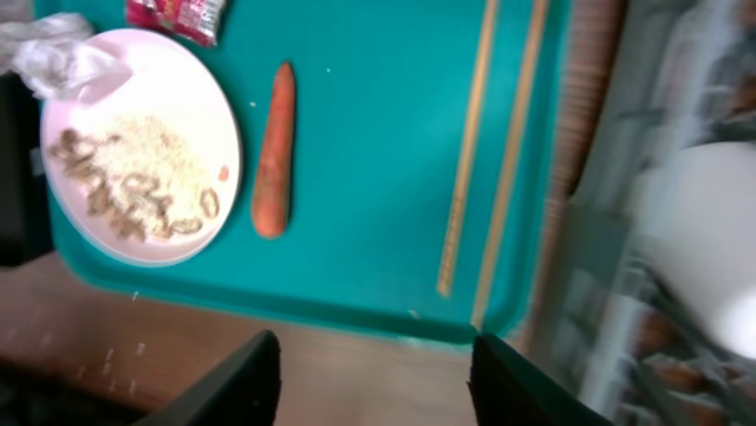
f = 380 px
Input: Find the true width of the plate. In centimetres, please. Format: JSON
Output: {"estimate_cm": 16.6}
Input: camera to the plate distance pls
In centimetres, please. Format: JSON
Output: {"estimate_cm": 30.4}
